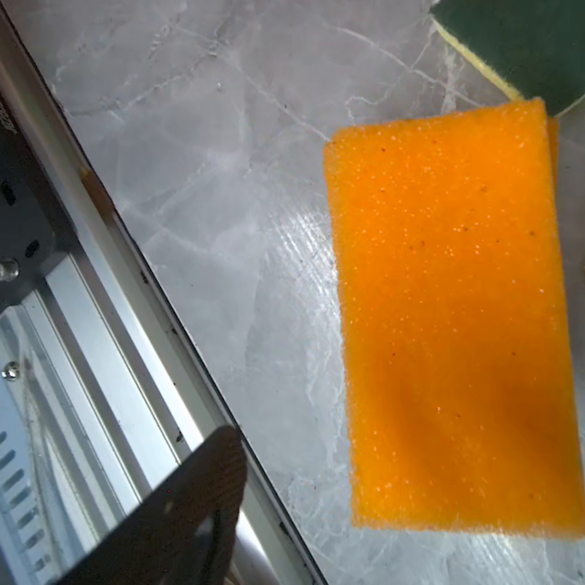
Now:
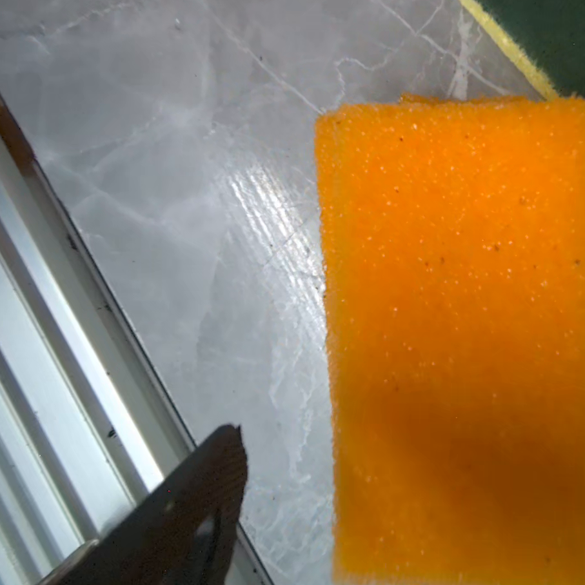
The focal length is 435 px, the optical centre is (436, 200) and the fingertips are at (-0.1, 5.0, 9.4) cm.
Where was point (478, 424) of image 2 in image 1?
[462, 379]
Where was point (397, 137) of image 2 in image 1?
[380, 148]
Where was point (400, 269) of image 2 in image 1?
[390, 254]
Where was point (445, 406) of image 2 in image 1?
[433, 366]
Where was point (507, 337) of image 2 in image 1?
[480, 302]
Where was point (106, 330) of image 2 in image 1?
[173, 350]
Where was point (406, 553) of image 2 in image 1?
[410, 496]
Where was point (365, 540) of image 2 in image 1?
[376, 487]
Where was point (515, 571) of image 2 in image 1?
[505, 507]
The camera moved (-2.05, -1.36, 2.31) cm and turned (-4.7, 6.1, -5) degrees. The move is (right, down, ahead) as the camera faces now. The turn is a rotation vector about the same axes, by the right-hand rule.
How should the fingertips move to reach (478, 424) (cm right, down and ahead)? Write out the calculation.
In image 1: (462, 379)
Lens distortion: small
With the camera's turn undone = (462, 379) rotated by (4.7, -6.1, 5) degrees = (402, 338)
Parallax in y = 338 - 424 = -86 px
Pixels from centre = 338 - 200 = 138 px
Depth = (focal length * move down - pixels from centre * move ahead) / parallax = (435 * (-1.36) - 138 * 2.31) / (-86) = (-591.6 - 318.78) / (-86) = -910.38 / (-86) = 10.6 cm
Right of the camera: about 1.0 cm
Down from the camera: about 5.1 cm
From the fingertips = (right, down, depth) - fingertips = (1.0, 5.1, 10.6) - (-0.1, 5.0, 9.4) = (1.1, 0.1, 1.2) cm
Would the fingertips close on that exact spot? maybe
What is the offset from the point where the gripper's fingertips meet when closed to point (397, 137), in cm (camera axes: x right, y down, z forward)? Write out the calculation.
In image 1: (380, 148)
Lens distortion: small
With the camera's turn undone = (380, 148) rotated by (4.7, -6.1, 5) degrees = (338, 103)
Parallax in x = 338 - 397 = -59 px
Pixels from centre = 338 - 436 = -98 px
Depth = (focal length * move right - pixels from centre * move ahead) / parallax = (435 * (-2.05) - (-98) * 2.31) / (-59) = (-891.75 - (-226.38)) / (-59) = -665.37 / (-59) = 11.3 cm
Right of the camera = (x - centre x) * depth / focal length = (397 - 436) * 11.3 / 435 = -1.0 cm
Down from the camera = (y - centre y) * depth / focal length = (137 - 200) * 11.3 / 435 = -1.6 cm
From the fingertips = (right, down, depth) - fingertips = (-1.0, -1.6, 11.3) - (-0.1, 5.0, 9.4) = (-0.9, -6.6, 1.9) cm
Would the fingertips close on that exact spot? no
